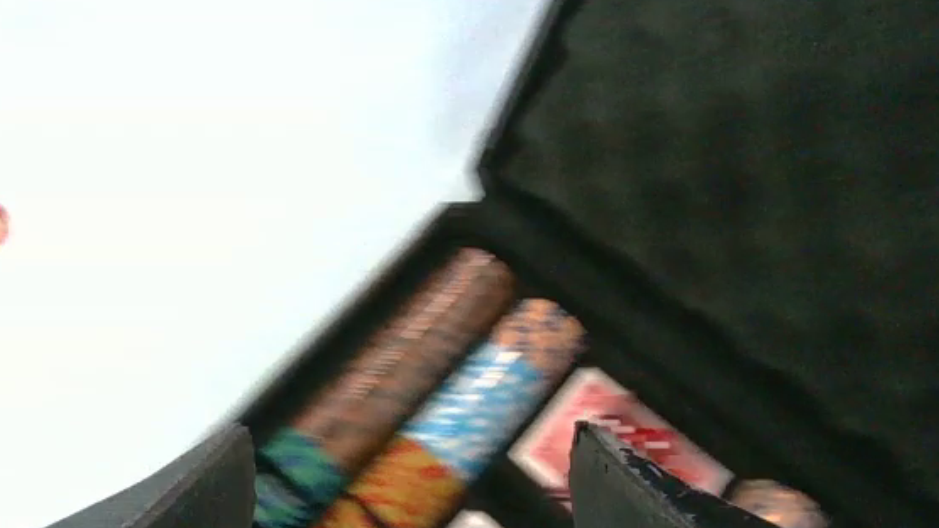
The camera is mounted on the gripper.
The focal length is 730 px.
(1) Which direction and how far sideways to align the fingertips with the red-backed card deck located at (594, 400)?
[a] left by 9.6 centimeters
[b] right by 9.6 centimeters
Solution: b
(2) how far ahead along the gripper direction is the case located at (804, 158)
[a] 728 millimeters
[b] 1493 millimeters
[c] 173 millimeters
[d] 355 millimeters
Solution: c
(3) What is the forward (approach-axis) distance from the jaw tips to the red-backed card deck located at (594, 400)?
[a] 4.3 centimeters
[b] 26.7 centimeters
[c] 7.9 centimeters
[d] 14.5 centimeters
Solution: d
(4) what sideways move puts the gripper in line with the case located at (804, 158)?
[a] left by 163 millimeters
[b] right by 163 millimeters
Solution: b
